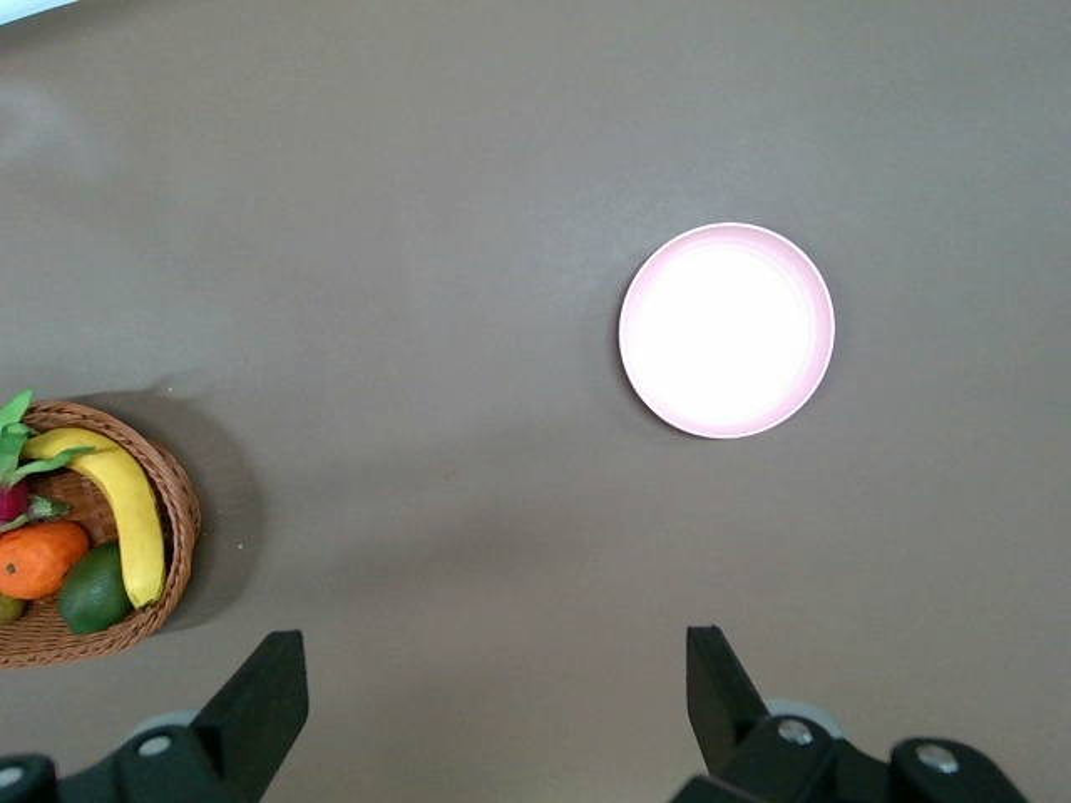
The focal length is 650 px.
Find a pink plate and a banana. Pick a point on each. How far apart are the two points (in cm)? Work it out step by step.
Pink plate: at (727, 313), depth: about 60.2 cm
Banana: at (109, 467), depth: about 58.7 cm
Difference in the image plane: about 58.5 cm
Depth difference = 60.2 - 58.7 = 1.5 cm
Straight-line distance = sqrt(difference in the image plane^2 + depth difference^2) = sqrt(58.5^2 + 1.5^2) = 58.5 cm
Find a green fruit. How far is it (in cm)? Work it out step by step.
Position in the image: (94, 603)
Opposite edges: (84, 556), (100, 630)
Size in the image = sqrt((100 - 84)^2 + (630 - 556)^2) = 76 px
Real size: about 6.9 cm
Distance = focal length * real size / size in the image = 650 * 6.9 / 76 = 59.0 cm
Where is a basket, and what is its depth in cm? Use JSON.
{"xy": [39, 639], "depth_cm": 61.5}
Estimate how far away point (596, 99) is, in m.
0.59
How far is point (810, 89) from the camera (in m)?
0.59
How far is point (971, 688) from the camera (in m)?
0.64
